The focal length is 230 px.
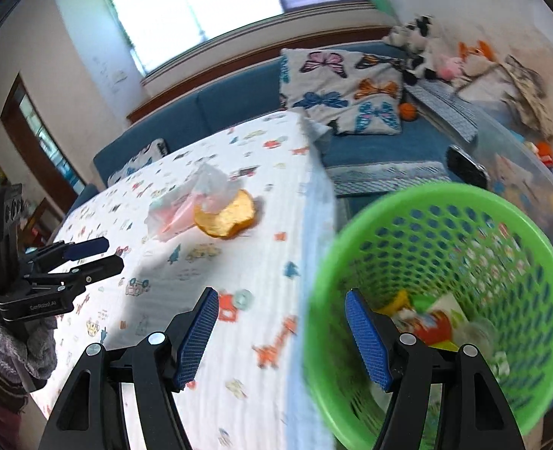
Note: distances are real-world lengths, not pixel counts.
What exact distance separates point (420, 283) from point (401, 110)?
0.881 meters

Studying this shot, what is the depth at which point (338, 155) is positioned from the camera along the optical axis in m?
0.834

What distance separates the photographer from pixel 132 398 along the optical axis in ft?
0.514

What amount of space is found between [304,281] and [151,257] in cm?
22.4

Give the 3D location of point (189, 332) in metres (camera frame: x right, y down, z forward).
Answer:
(-0.034, 0.041, 0.079)

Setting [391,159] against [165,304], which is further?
[391,159]

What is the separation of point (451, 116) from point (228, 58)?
162.9cm

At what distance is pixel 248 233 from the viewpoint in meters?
0.257

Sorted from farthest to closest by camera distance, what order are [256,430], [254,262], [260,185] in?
[260,185], [254,262], [256,430]

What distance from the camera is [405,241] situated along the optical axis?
0.783 feet

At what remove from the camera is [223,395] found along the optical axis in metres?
0.146

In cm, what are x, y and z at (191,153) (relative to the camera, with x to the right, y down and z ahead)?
(-19.7, -16.7, 50.0)

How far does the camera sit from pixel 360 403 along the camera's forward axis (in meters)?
0.148

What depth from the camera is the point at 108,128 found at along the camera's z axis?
132.1 cm

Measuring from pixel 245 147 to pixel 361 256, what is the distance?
0.304 metres

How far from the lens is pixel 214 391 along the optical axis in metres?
0.151

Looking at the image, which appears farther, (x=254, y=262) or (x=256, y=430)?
(x=254, y=262)

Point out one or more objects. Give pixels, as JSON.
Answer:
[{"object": "green mesh basket", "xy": [449, 286]}]
